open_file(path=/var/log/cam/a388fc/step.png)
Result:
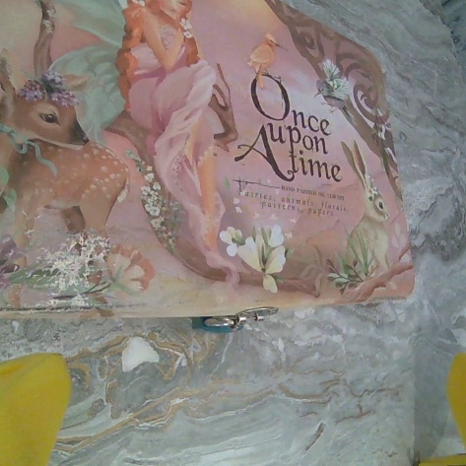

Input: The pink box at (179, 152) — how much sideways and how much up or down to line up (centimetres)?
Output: left by 3 centimetres, then up by 3 centimetres
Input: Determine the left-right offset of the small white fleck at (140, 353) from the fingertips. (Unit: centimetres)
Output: left by 7 centimetres
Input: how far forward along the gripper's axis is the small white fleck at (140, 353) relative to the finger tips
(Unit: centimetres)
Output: 10 centimetres
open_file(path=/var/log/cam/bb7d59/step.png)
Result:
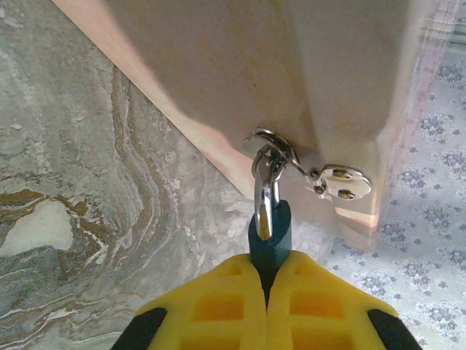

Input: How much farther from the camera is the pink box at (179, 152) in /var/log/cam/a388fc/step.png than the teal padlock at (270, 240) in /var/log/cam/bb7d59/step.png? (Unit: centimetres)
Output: 8 centimetres
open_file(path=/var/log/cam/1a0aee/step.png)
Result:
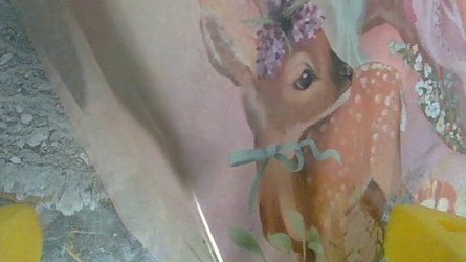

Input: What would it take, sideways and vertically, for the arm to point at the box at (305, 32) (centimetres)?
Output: right by 2 centimetres, then up by 5 centimetres
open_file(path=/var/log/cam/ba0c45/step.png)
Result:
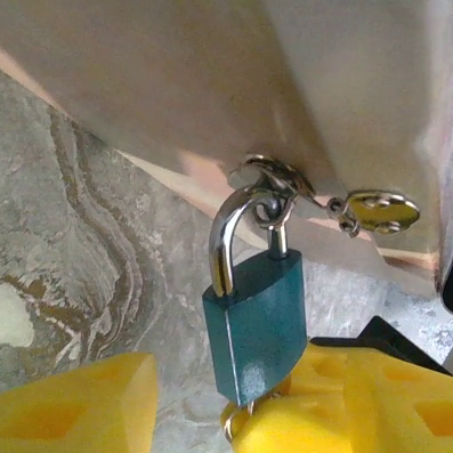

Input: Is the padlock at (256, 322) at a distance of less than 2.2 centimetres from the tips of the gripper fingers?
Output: yes
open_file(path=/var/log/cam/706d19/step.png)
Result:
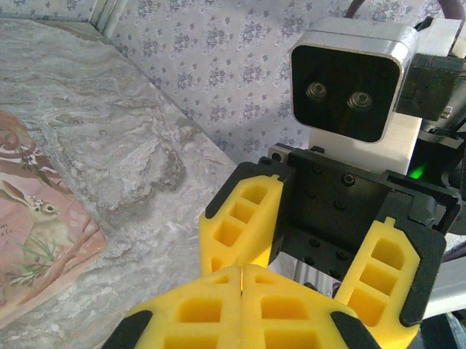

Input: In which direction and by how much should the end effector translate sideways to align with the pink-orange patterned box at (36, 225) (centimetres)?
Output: left by 17 centimetres
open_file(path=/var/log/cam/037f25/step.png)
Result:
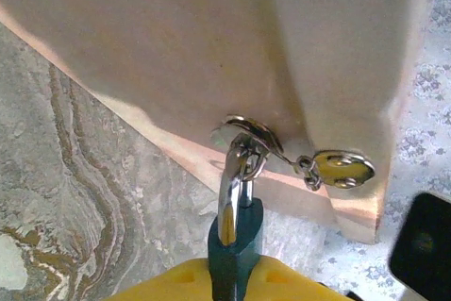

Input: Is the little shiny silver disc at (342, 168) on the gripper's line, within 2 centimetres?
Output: no
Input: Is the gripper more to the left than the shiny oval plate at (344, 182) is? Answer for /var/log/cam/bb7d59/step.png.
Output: yes
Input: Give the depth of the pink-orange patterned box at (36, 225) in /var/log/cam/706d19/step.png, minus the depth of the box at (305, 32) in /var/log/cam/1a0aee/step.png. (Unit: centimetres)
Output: 17 centimetres
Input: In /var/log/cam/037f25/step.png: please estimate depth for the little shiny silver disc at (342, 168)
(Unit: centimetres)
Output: 8 centimetres
